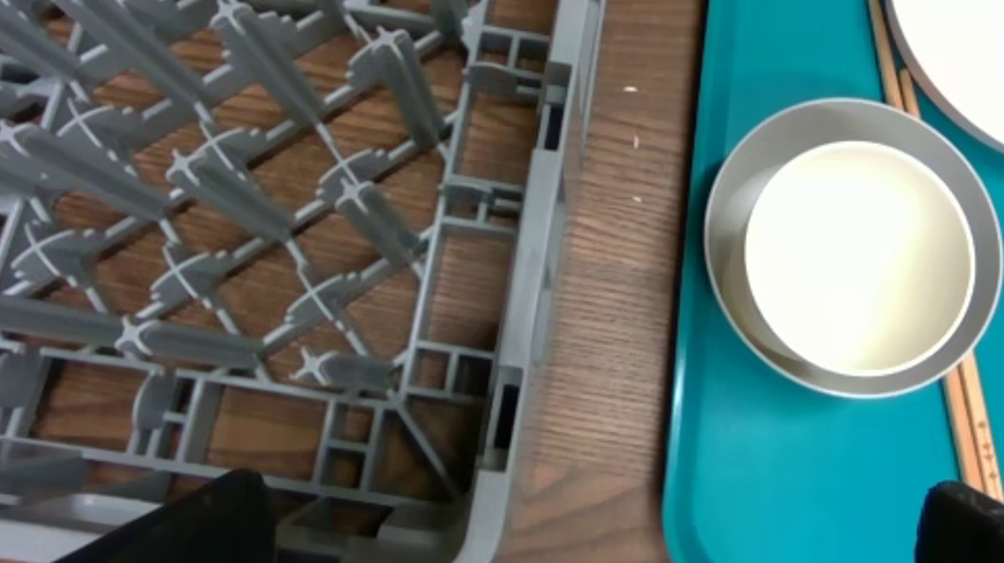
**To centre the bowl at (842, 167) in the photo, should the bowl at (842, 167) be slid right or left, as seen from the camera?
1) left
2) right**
1

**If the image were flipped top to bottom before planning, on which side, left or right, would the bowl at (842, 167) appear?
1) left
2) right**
2

